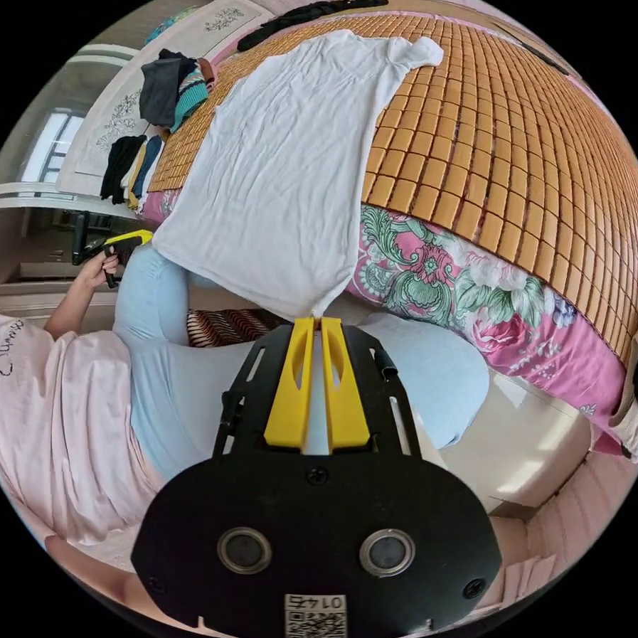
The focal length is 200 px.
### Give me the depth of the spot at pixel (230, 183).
11.0 inches

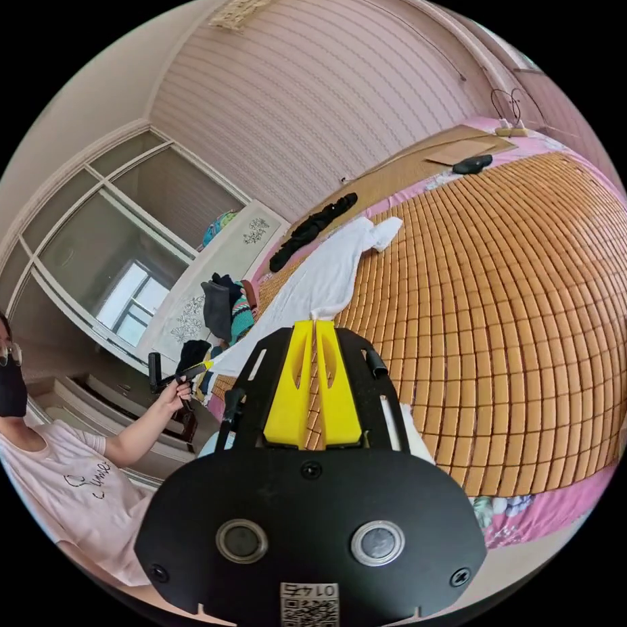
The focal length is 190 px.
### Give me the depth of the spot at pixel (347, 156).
49.7 inches

